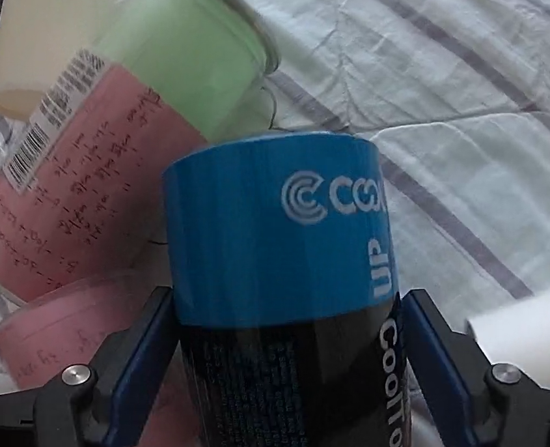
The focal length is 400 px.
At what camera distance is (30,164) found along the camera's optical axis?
0.114 m

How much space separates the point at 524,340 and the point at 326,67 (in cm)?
13.6

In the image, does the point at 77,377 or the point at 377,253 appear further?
the point at 377,253

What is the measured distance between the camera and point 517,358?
0.303 ft

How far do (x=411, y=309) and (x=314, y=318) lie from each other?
1.27 inches

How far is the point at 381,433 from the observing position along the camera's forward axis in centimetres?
9.0

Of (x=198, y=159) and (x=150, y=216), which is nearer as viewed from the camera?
(x=198, y=159)

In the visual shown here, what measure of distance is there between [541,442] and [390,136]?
12.9cm

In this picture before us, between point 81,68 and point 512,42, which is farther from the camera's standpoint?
point 512,42

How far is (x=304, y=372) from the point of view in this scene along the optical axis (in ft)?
0.285

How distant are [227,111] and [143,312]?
0.079 m

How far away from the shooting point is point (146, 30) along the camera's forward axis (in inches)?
4.63

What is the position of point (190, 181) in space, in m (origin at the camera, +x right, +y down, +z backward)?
(-0.021, -0.010, -0.097)

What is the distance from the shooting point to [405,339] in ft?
0.346

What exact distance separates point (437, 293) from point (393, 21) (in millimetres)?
124

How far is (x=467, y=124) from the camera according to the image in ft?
0.498

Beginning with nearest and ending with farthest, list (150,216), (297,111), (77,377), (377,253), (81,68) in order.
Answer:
(77,377), (377,253), (81,68), (150,216), (297,111)

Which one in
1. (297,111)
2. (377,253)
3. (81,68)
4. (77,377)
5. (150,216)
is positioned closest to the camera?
(77,377)

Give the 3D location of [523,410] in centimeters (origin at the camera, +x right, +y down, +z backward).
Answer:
(4.9, 3.8, -6.3)

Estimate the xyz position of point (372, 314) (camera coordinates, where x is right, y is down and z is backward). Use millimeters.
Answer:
(23, 22, -92)

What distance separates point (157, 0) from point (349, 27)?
0.303 ft

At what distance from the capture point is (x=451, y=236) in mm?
146

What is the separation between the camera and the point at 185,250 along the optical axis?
0.327ft
